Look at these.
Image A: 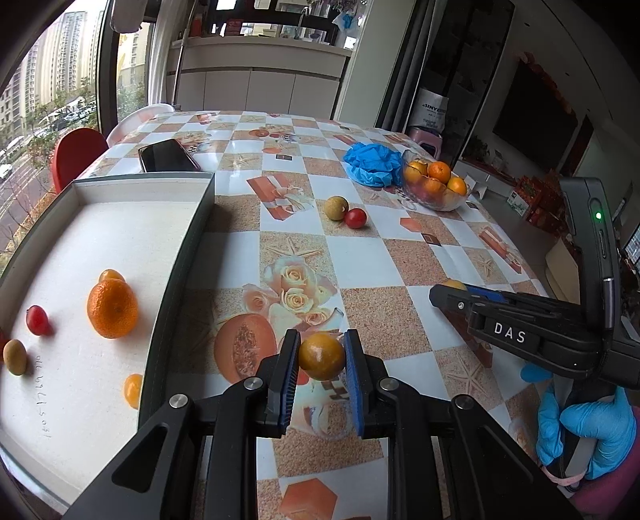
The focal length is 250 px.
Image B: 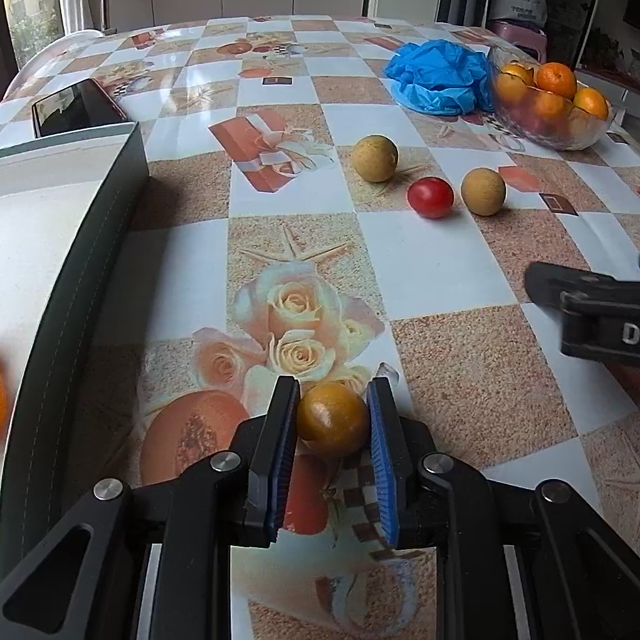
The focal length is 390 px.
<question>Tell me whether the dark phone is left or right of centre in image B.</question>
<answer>left</answer>
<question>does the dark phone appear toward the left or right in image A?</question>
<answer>left</answer>
